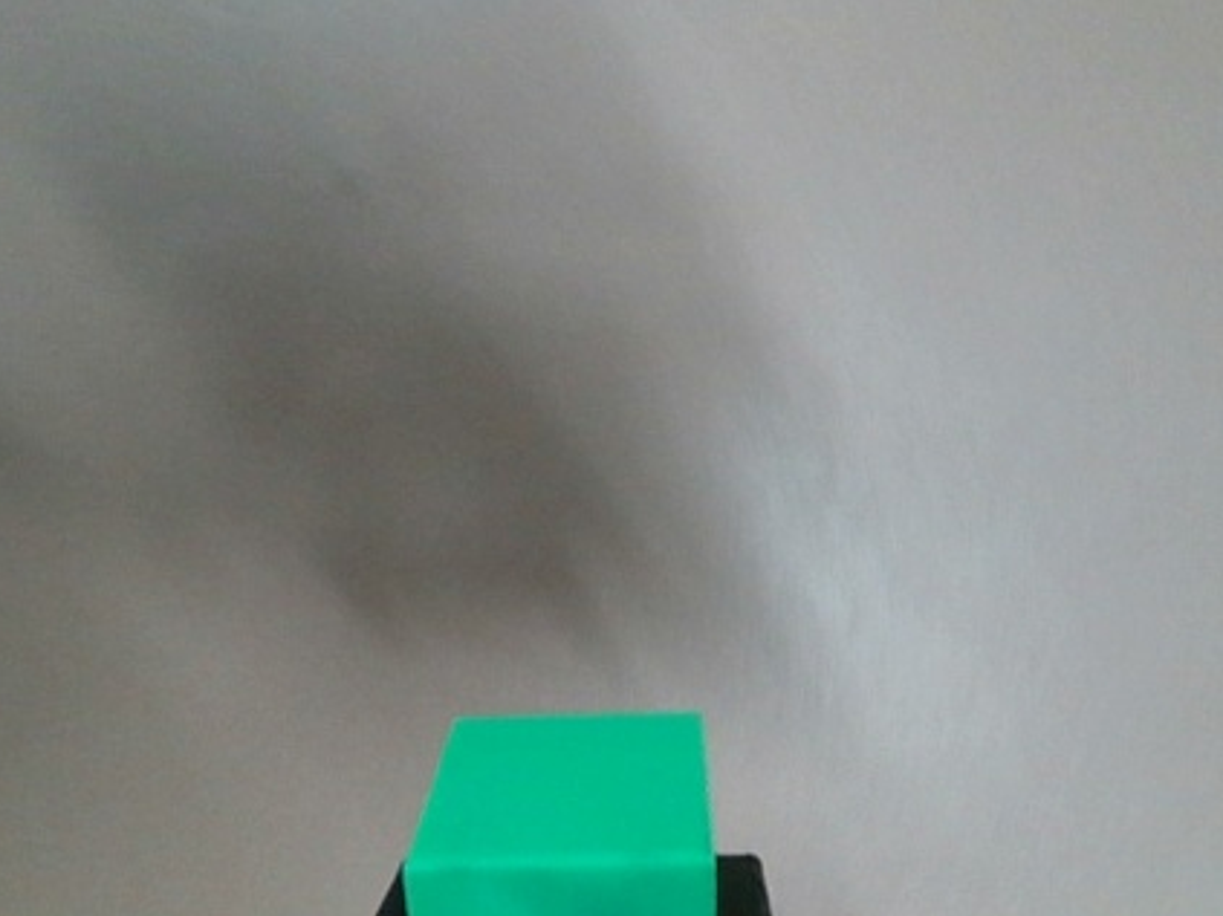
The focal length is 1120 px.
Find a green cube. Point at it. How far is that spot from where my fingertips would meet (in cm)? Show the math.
Where the fingertips would meet: at (581, 914), depth ≈ 16.4 cm
Green cube: at (562, 876), depth ≈ 12.1 cm
Ahead = object depth − fingertip depth = 12.1 − 16.4 = -4.3 cm
Right of the fingertips ≈ 0.1 cm
Down from the fingertips ≈ -2.0 cm
Total distance = √(ahead² + right² + down²) = √((-4.3)² + 0.1² + (-2.0)²) = 4.7 cm
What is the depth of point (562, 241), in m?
0.234
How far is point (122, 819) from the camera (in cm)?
25.1
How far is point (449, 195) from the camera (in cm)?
23.3
